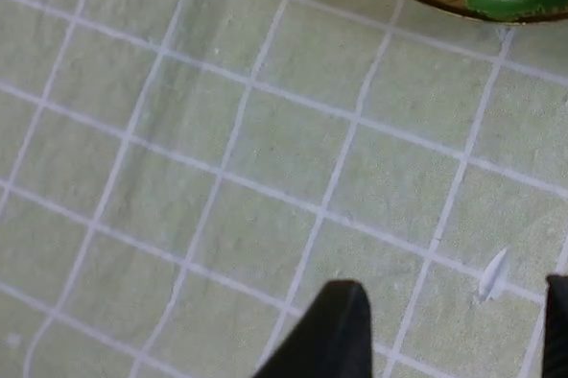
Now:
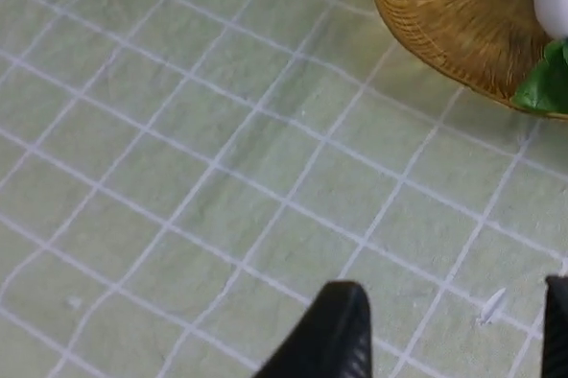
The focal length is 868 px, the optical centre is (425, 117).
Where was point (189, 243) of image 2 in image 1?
[122, 244]
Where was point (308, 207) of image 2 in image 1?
[248, 176]
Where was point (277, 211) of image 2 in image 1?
[213, 187]
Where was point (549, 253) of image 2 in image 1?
[556, 192]
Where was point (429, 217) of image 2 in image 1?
[397, 165]
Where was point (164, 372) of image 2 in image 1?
out of view
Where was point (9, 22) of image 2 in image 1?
out of view
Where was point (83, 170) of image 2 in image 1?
out of view
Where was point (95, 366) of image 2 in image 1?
out of view
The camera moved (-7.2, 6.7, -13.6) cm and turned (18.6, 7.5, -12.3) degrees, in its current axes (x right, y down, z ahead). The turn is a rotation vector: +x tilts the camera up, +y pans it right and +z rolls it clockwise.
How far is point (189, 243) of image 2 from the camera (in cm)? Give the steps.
Match in image 1: (122, 244)
Lens distortion: small
Without the rotation = (122, 244) rotated by (-18.6, -7.5, 12.3) degrees = (-108, 478)
Shift in x = -108 - 189 = -297 px
Pixels from centre = -108 - 425 = -533 px
Depth = (focal length * move right - pixels from centre * move ahead) / shift = (868 * (-7.2) - (-533) * (-13.6)) / (-297) = (-6249.6 - 7248.8) / (-297) = -13498.4 / (-297) = 45.4 cm
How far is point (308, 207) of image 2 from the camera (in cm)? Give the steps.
Match in image 1: (248, 176)
Lens distortion: small
Without the rotation = (248, 176) rotated by (-18.6, -7.5, 12.3) degrees = (66, 424)
Shift in x = 66 - 308 = -242 px
Pixels from centre = 66 - 425 = -359 px
Depth = (focal length * move right - pixels from centre * move ahead) / shift = (868 * (-7.2) - (-359) * (-13.6)) / (-242) = (-6249.6 - 4882.4) / (-242) = -11132 / (-242) = 46.0 cm
